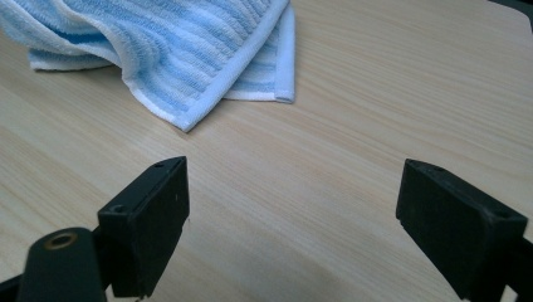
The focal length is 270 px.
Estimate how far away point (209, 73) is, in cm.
17.4
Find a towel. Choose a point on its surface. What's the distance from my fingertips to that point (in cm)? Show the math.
Where the fingertips would meet: at (287, 166), depth ≈ 11.2 cm
Towel: at (170, 43), depth ≈ 18.4 cm
Forward = object depth - fingertip depth = 18.4 - 11.2 = 7.2 cm
Right of the fingertips ≈ -7.4 cm
Down from the fingertips ≈ -7.9 cm
Total distance = √(forward² + right² + down²) = √(7.2² + (-7.4)² + (-7.9)²) = 13.0 cm
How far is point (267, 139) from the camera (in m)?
0.172
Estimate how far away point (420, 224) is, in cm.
7.8
